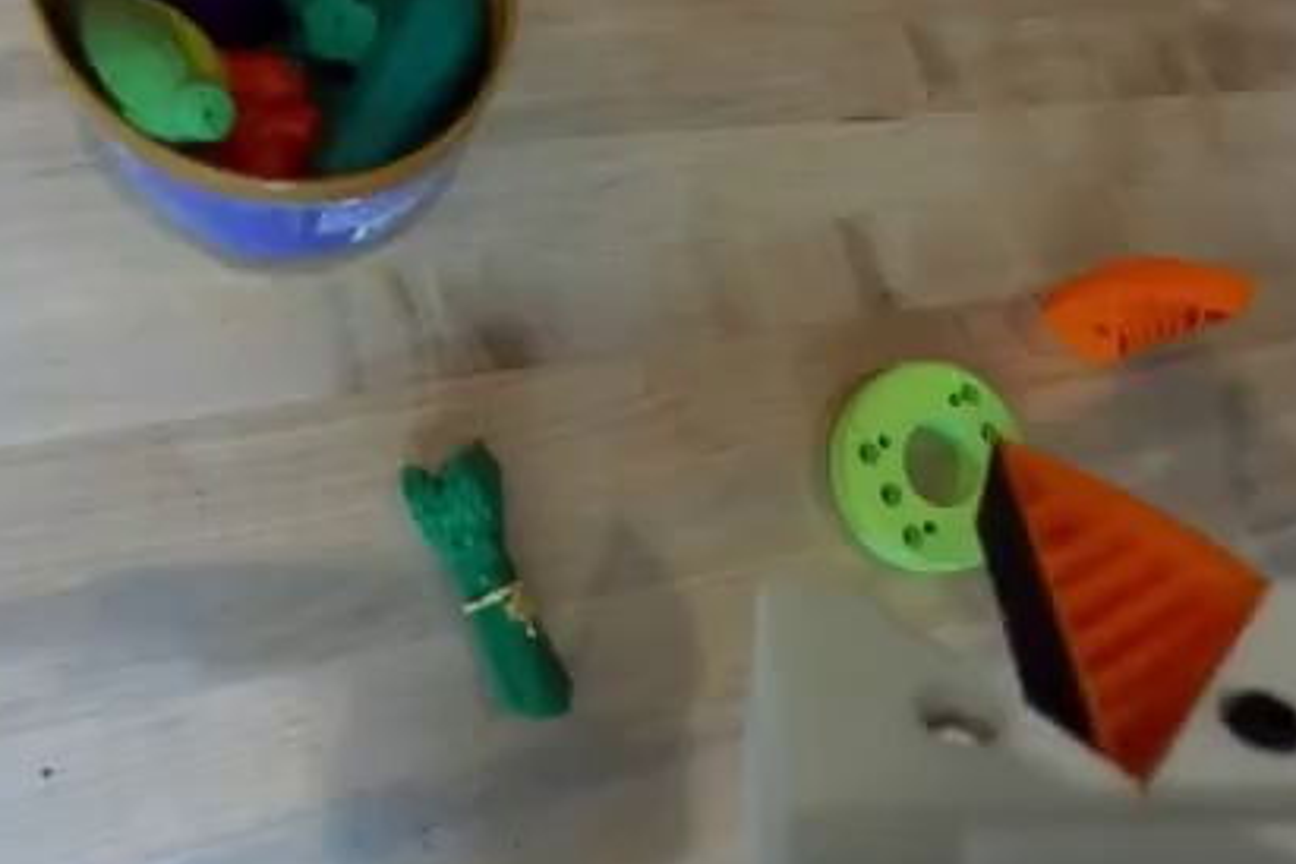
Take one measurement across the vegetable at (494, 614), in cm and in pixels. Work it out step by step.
Actual size ≈ 9.7 cm
Edges: (441, 455), (530, 718)
Apparent size = √((530 - 441)² + (718 - 455)²) = 278 px
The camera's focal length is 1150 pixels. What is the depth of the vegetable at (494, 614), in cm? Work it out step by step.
Distance from the camera = focal length · actual size / apparent size = 1150 · 9.7 / 278 = 40.1 cm
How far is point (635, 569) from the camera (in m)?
0.45
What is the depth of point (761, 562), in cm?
46.5
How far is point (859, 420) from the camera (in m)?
0.47
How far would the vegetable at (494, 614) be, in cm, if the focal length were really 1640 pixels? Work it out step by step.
Distance from the camera = focal length · actual size / apparent size = 1640 · 9.7 / 278 = 57.2 cm
